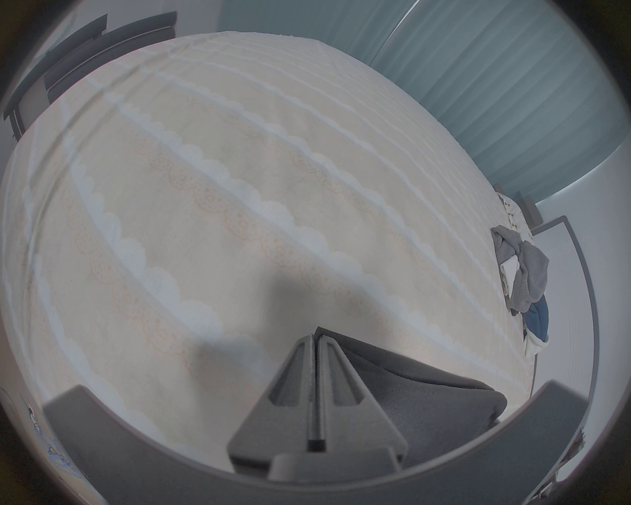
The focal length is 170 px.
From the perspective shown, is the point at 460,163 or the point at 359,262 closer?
the point at 359,262

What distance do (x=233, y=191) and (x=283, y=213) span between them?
38 millimetres

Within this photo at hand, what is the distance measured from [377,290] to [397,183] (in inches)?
5.32

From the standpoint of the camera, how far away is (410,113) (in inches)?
15.31

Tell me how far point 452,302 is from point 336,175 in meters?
0.186

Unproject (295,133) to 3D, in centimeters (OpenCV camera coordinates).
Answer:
(-1.9, -11.6, 14.5)

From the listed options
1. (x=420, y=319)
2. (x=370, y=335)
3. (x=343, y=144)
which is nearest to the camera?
(x=370, y=335)

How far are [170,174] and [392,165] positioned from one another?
230 mm

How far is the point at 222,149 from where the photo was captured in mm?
111

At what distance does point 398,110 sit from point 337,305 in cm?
50.6

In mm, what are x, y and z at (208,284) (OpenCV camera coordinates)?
(-57, 17, 83)

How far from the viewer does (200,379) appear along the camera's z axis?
0.065 meters

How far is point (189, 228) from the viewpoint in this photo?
8.7cm

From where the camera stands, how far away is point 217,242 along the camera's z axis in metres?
0.091

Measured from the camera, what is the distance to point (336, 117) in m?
0.186

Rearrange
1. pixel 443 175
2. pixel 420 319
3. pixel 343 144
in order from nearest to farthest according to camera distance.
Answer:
pixel 420 319
pixel 343 144
pixel 443 175

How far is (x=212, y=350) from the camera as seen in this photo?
73mm

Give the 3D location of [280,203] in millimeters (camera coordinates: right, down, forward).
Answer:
(-23, -34, 115)

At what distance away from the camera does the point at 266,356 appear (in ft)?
0.267

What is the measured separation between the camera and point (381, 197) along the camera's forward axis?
0.518ft

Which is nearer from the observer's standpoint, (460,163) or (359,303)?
(359,303)

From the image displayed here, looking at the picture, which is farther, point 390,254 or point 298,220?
point 390,254

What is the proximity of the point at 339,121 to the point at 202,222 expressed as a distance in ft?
0.668
